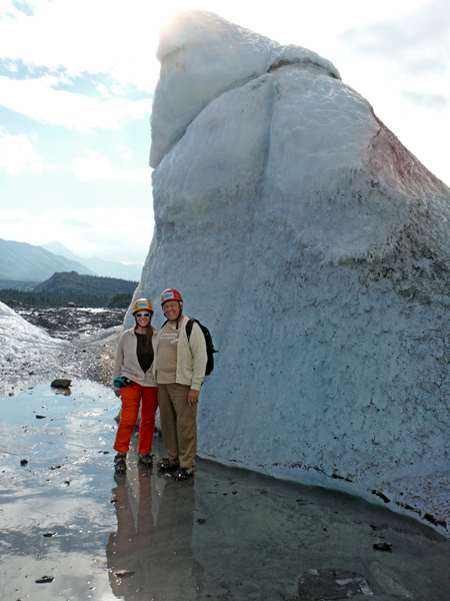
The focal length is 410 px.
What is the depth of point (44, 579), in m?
2.490
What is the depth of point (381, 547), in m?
2.889
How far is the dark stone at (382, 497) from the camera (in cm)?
349.0
